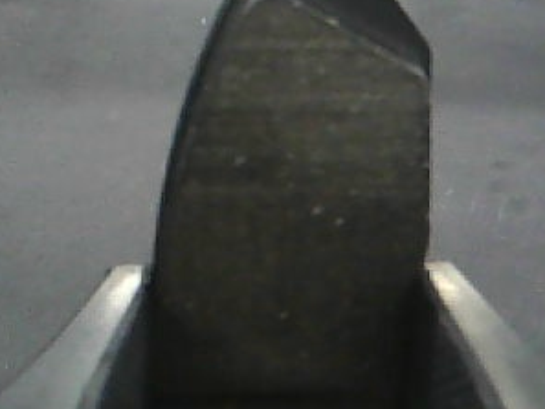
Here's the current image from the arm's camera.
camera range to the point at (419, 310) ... 11.6 centimetres.
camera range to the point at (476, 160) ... 68.4 centimetres.
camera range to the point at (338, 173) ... 11.7 centimetres.
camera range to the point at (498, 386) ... 9.4 centimetres.
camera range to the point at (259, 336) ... 9.8 centimetres.
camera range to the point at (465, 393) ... 9.7 centimetres.
